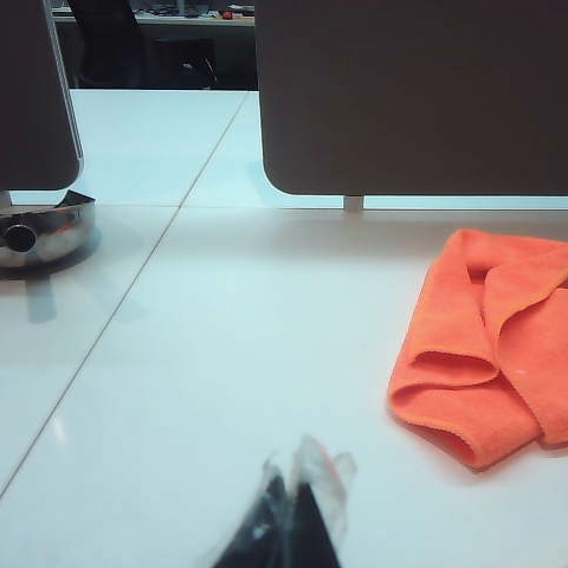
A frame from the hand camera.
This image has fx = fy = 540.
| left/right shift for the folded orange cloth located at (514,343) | right by 127 mm |
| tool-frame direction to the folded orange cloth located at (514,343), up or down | down |
